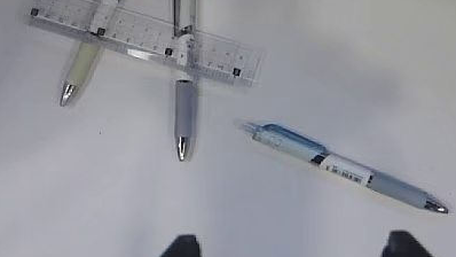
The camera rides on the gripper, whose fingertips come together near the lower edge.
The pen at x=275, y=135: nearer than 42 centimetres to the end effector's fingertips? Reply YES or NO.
YES.
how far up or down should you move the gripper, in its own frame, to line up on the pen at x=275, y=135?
Down: 8.6 centimetres.
